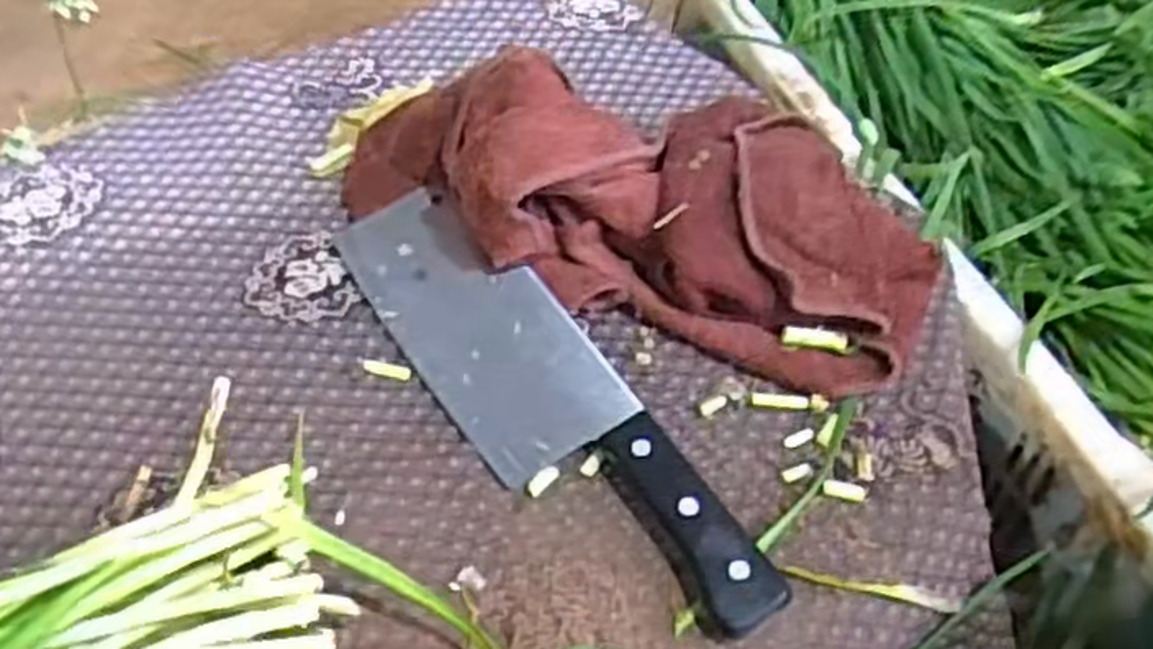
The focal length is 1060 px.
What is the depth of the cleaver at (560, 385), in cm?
45.4
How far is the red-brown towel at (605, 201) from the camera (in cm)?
49.7
